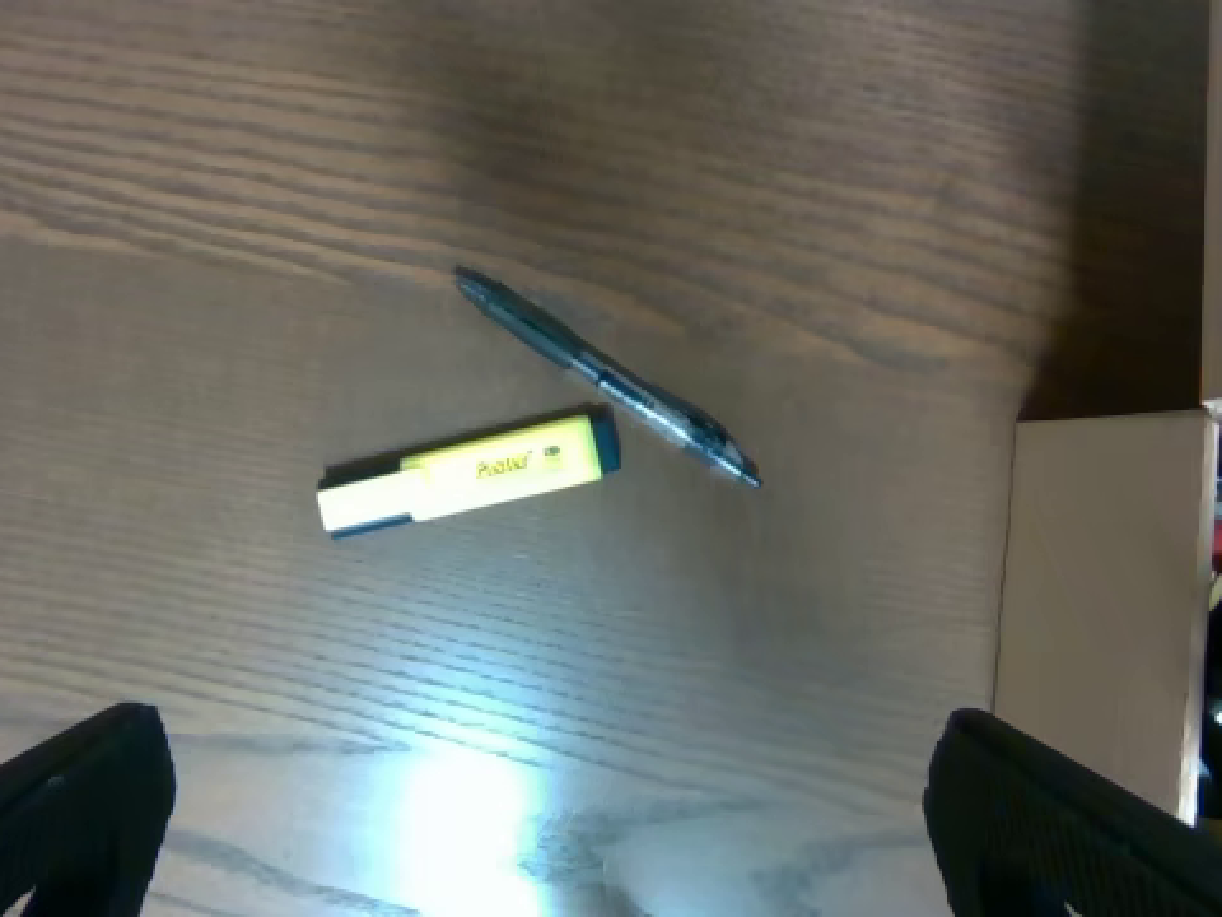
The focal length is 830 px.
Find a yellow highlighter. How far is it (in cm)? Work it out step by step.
Position in the image: (421, 485)
Edge pixels: (322, 508), (617, 439)
Size in the image = √((617 − 322)² + (508 − 439)²) = 303 px
Physical size ≈ 11.6 cm
Distance from the camera = focal length × physical size ÷ size in the image = 830 × 11.6 ÷ 303 = 31.8 cm
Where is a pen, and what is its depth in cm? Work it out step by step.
Position in the image: (670, 416)
Edge pixels: (456, 279), (756, 471)
Size in the image = √((756 − 456)² + (471 − 279)²) = 356 px
Physical size ≈ 14.1 cm
Distance from the camera = focal length × physical size ÷ size in the image = 830 × 14.1 ÷ 356 = 32.9 cm
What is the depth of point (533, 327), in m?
0.322
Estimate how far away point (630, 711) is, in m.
0.334
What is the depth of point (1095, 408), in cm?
33.1
